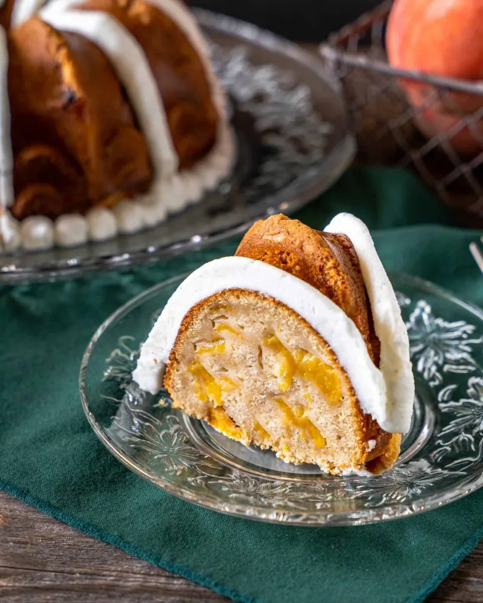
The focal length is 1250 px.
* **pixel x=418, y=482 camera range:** 17.2 in
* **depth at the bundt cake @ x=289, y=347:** 17.7 in
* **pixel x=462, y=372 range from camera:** 20.1 in
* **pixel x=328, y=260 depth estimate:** 17.6 in
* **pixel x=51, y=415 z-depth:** 19.7 in
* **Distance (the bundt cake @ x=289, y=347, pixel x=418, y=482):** 2.6 in
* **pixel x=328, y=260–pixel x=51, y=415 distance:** 5.3 in
